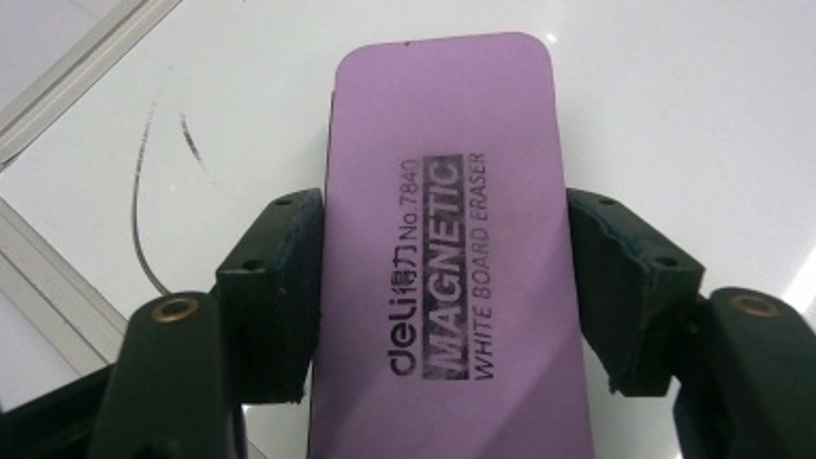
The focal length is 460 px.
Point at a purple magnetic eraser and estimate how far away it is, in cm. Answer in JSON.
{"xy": [449, 423], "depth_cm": 8.4}
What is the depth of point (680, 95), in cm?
12.8
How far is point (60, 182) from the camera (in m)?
0.143
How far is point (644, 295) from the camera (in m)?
0.072
